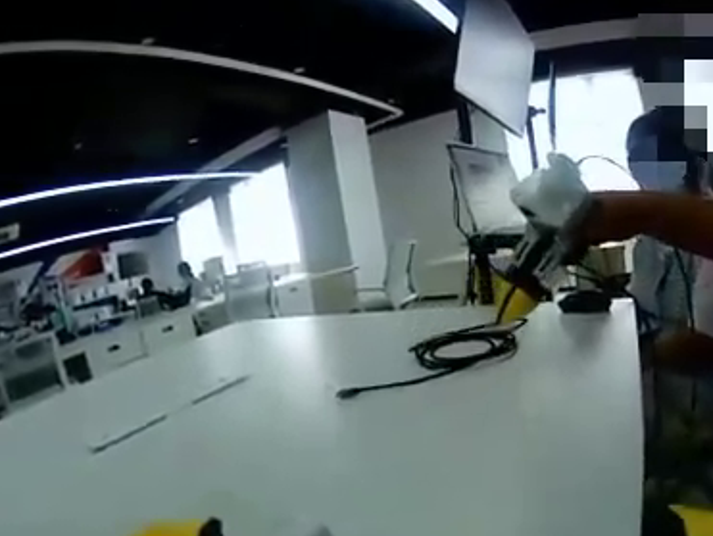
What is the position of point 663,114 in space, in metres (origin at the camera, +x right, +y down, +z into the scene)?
(0.691, -0.408, 0.712)

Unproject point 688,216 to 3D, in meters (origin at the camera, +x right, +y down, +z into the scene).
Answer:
(0.368, -0.078, 0.346)

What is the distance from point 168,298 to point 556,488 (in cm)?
350.3

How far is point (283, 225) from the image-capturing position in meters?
5.865

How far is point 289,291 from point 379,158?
294.6cm

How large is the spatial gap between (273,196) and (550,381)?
5.960 meters

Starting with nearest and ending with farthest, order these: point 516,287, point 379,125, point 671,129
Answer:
1. point 516,287
2. point 671,129
3. point 379,125

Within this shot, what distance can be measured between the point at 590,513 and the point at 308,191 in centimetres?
489.5

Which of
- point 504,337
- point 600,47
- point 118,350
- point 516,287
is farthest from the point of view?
point 600,47

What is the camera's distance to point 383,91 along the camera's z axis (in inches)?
187.79

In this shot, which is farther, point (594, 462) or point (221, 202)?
point (221, 202)

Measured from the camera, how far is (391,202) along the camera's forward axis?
216.62 inches

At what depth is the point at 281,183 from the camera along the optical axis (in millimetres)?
5949

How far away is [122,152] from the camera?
4.156 m

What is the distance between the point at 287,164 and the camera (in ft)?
19.003

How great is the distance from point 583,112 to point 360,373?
472.1cm

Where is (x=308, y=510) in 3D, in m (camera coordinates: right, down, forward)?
(-0.041, 0.168, 0.250)

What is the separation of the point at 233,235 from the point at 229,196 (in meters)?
0.647

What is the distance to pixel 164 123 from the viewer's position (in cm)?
391.9

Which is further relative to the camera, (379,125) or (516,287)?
(379,125)

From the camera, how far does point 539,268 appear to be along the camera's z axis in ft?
1.397

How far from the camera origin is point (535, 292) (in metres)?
0.424

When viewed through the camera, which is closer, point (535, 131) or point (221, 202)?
point (535, 131)
